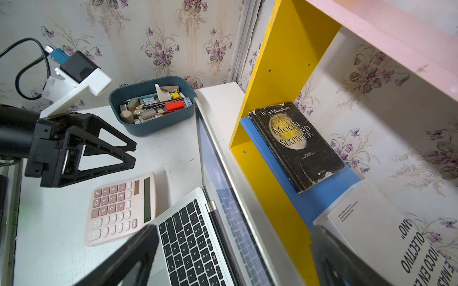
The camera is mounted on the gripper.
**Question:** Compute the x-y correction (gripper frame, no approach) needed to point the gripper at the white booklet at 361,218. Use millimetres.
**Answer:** Right by 235 millimetres, then down by 156 millimetres.

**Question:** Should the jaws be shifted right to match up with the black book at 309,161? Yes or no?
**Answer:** Yes.

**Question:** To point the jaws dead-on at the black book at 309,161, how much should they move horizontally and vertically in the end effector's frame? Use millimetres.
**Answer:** Right by 178 millimetres, then down by 113 millimetres.

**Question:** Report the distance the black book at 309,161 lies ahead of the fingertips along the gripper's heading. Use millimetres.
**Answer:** 249 millimetres.

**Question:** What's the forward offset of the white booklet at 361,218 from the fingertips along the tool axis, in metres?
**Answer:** 0.140 metres.

